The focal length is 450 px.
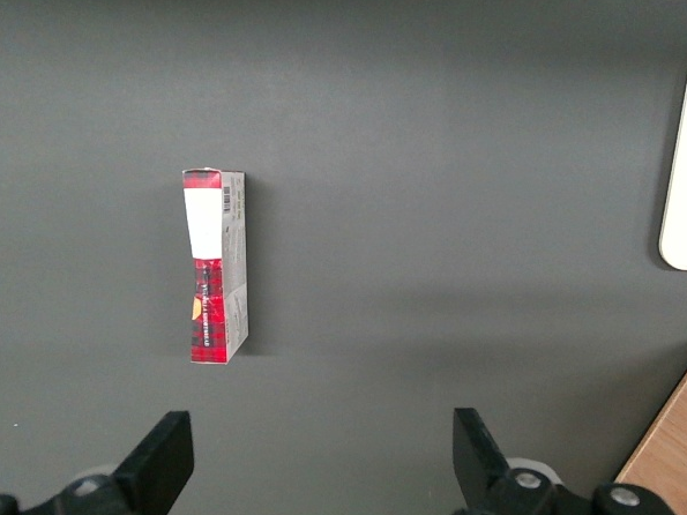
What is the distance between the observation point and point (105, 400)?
1.909 ft

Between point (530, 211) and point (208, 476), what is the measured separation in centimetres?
54.9

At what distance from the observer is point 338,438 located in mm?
587

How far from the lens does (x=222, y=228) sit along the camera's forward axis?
445 mm

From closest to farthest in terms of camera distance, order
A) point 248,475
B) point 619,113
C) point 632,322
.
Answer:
point 619,113 → point 632,322 → point 248,475

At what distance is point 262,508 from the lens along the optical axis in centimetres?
60.9

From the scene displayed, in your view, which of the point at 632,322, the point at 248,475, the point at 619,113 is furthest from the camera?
the point at 248,475

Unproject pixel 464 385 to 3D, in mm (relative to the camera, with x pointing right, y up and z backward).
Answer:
(156, -165, -569)

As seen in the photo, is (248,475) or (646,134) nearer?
(646,134)

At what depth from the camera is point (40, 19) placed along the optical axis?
50.0 cm

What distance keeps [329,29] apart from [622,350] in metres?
0.523

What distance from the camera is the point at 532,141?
20.07 inches

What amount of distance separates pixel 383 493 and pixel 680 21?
0.667 metres

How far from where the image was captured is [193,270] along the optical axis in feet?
1.914

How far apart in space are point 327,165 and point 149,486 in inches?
17.46

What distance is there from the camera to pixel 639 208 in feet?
1.710

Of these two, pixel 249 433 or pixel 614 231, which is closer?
pixel 614 231

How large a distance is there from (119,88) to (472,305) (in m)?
0.482

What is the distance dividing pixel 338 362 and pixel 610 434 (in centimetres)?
37.3

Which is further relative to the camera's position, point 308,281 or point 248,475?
point 248,475

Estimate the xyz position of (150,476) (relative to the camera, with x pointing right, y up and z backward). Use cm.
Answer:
(-4.8, -5.5, -11.1)

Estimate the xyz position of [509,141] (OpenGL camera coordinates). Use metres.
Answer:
(0.190, 0.132, -0.511)

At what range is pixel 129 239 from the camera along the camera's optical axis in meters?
0.542
